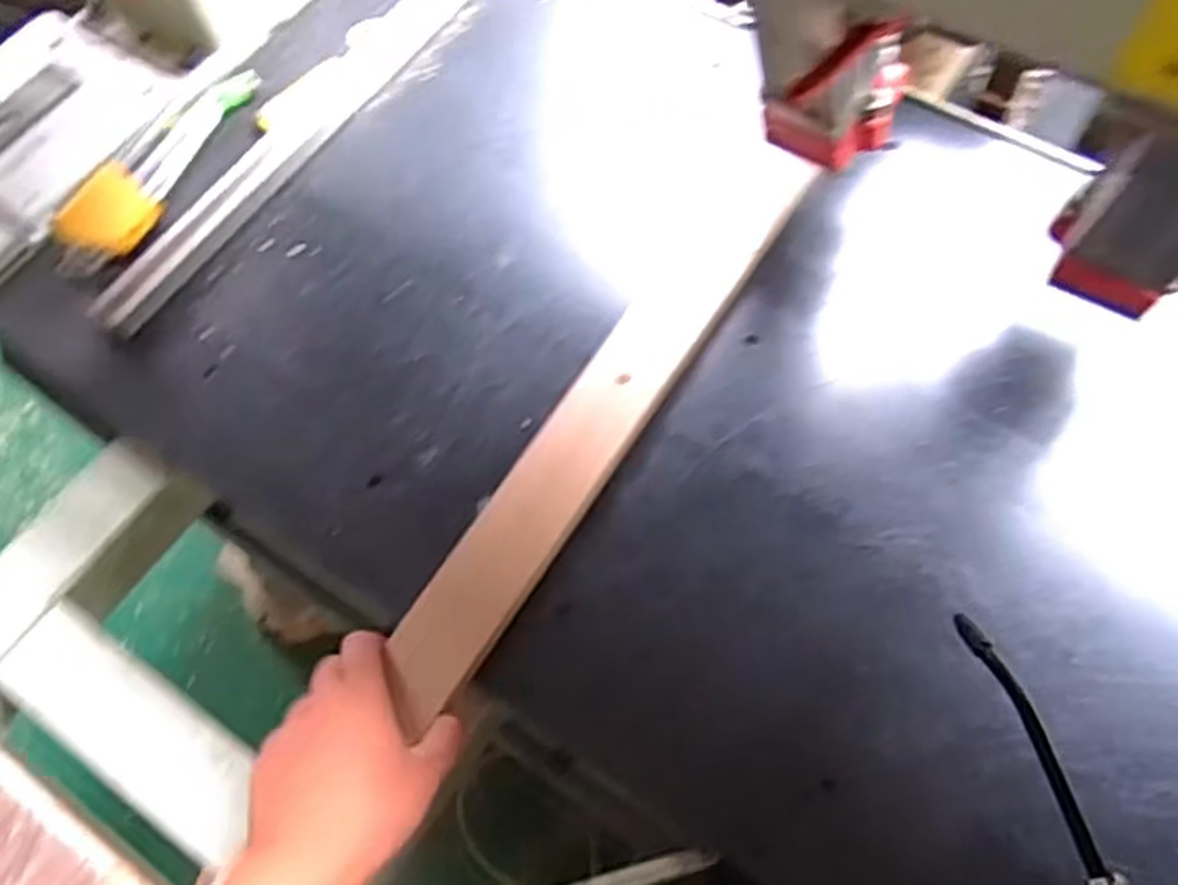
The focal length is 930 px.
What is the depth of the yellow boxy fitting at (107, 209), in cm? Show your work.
Edge pixels: (126, 166), (61, 243)
Physical size ≈ 7.4 cm
Size in the image = √((126 − 61)² + (243 − 166)²) = 101 px
Depth = focal length × physical size / size in the image = 930 × 7.4 / 101 = 68.1 cm
